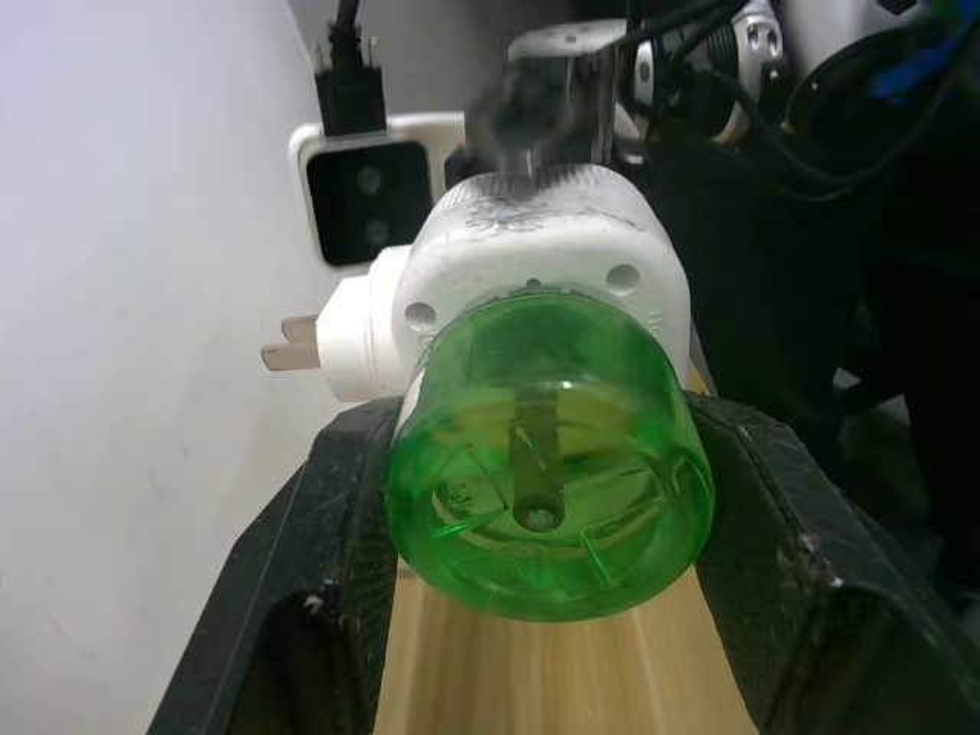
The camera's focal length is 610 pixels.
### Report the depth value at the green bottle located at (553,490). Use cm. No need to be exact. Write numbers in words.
Eight centimetres.

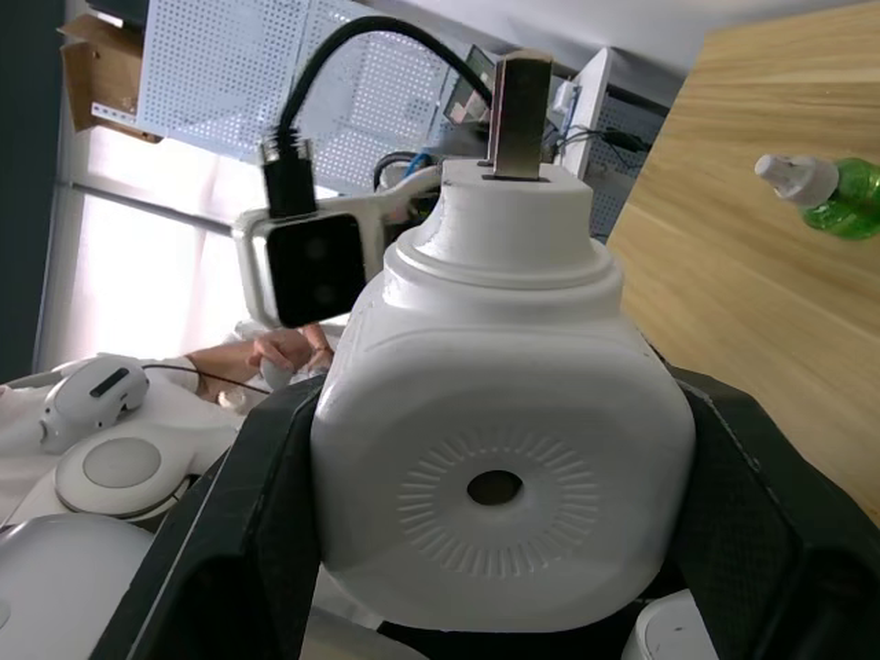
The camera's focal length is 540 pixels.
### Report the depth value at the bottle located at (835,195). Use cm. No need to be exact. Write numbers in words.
Thirty-two centimetres.

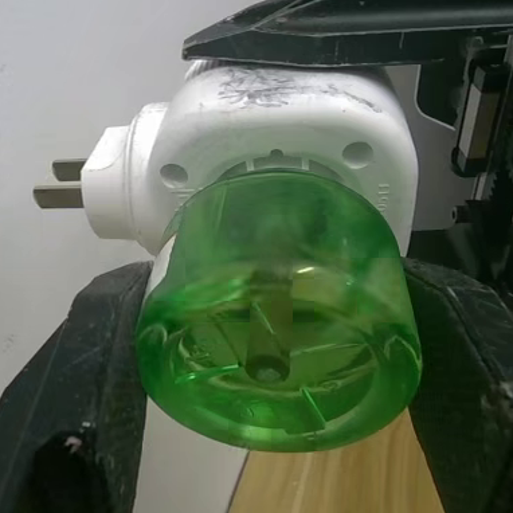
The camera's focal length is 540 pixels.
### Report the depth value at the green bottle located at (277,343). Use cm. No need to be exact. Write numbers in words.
Seven centimetres.

